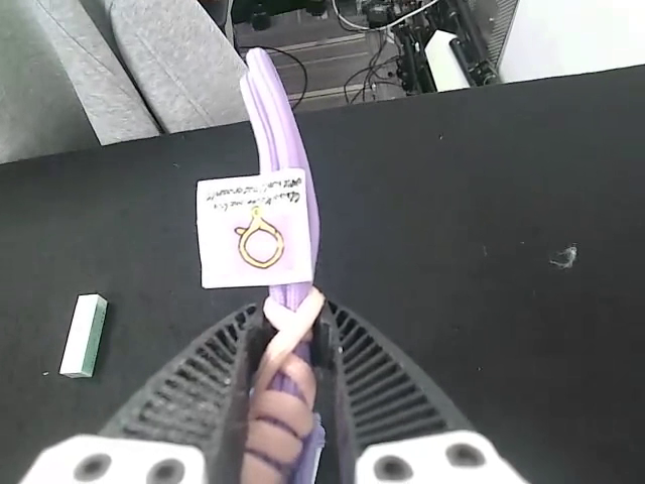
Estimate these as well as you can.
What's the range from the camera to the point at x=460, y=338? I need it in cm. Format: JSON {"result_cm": 31.6}
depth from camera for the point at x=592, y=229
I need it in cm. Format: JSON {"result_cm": 33.5}
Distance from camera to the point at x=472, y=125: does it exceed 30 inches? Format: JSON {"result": false}
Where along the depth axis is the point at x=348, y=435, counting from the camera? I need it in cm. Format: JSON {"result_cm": 8.7}
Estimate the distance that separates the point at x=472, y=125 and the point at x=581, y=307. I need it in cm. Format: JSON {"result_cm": 16.8}
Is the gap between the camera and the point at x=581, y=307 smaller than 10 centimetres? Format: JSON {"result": false}
